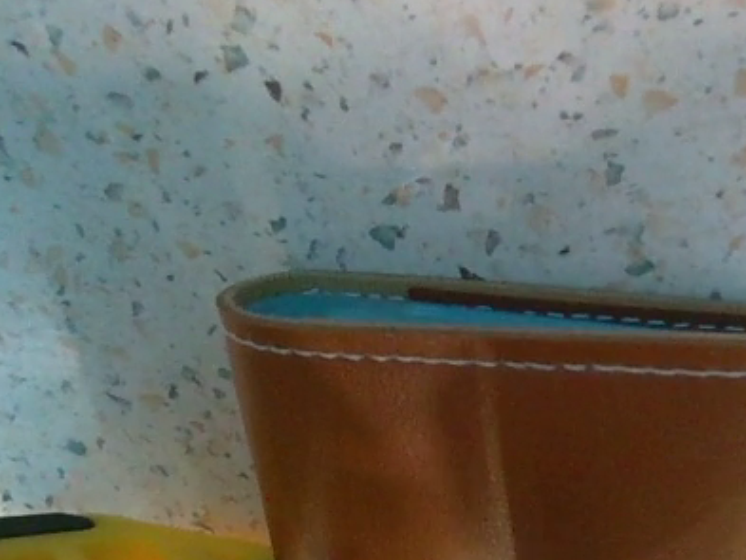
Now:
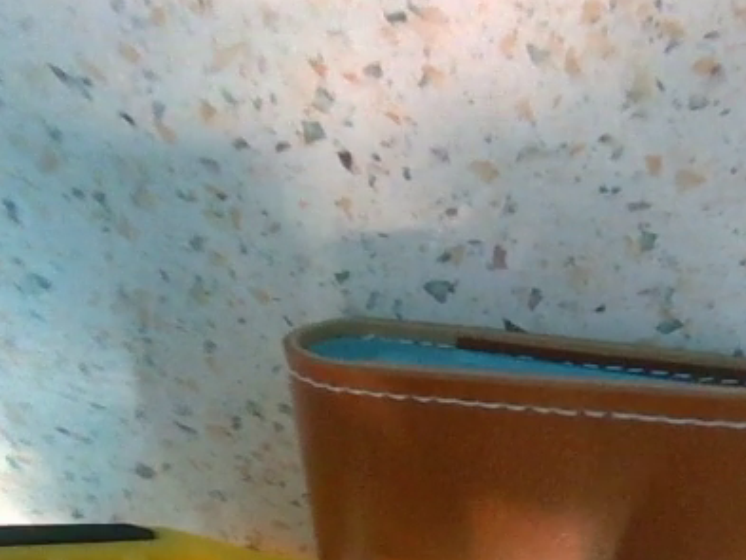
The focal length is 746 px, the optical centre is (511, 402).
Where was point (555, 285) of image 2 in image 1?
[514, 226]
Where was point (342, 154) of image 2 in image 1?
[269, 84]
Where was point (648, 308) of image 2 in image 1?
[616, 249]
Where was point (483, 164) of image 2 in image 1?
[428, 90]
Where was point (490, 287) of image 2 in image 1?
[443, 231]
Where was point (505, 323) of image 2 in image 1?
[461, 271]
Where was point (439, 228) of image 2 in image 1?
[383, 166]
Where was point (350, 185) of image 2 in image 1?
[280, 119]
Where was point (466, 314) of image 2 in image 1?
[417, 262]
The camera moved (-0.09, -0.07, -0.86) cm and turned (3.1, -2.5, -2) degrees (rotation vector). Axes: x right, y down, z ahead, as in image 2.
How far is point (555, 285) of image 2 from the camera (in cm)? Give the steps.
Same point in image 1: (514, 226)
Lens distortion: small
With the camera's turn undone = (514, 226) rotated by (-3.1, 2.5, 2) degrees = (552, 269)
Parallax in y = 269 - 285 = -16 px
Pixels from centre = 269 - 402 = -133 px
Depth = (focal length * move down - pixels from centre * move ahead) / parallax = (746 * (-0.07) - (-133) * (-0.86)) / (-16) = (-52.22 - 114.38) / (-16) = -166.6 / (-16) = 10.4 cm
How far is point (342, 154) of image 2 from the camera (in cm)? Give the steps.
Same point in image 1: (269, 84)
Lens distortion: small
With the camera's turn undone = (269, 84) rotated by (-3.1, 2.5, 2) degrees = (319, 127)
Parallax in y = 127 - 154 = -27 px
Pixels from centre = 127 - 402 = -275 px
Depth = (focal length * move down - pixels from centre * move ahead) / parallax = (746 * (-0.07) - (-275) * (-0.86)) / (-27) = (-52.22 - 236.5) / (-27) = -288.72 / (-27) = 10.7 cm
